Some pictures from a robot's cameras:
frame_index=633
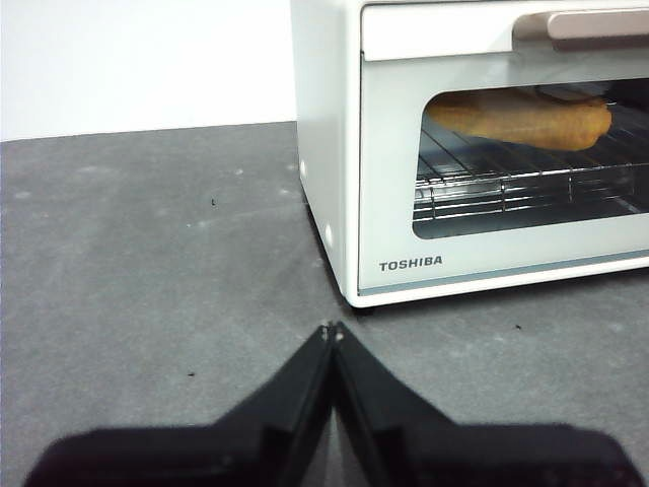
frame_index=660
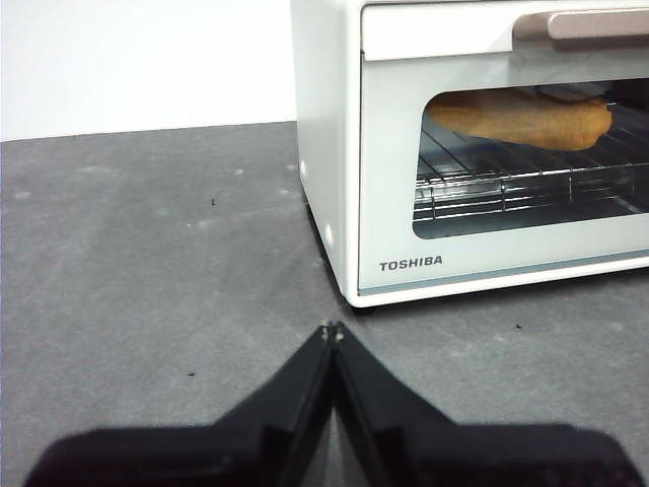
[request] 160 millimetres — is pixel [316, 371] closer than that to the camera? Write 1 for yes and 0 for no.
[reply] 1
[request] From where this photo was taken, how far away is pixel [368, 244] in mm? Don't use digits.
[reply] Two hundred seventy-three millimetres
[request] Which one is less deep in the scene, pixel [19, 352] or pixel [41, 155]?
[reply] Pixel [19, 352]
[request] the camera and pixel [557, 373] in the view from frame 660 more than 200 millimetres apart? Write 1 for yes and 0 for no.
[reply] 1
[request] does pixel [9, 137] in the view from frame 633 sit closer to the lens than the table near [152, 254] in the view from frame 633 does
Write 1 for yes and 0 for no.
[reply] 0
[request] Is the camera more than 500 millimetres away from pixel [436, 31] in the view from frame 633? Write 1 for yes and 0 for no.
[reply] 0
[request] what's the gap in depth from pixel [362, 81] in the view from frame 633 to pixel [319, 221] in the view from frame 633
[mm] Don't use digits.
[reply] One hundred thirty-seven millimetres
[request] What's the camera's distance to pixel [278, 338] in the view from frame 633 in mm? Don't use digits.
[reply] Three hundred nine millimetres
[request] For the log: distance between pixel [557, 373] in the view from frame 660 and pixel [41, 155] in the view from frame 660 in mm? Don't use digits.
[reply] Six hundred forty-nine millimetres
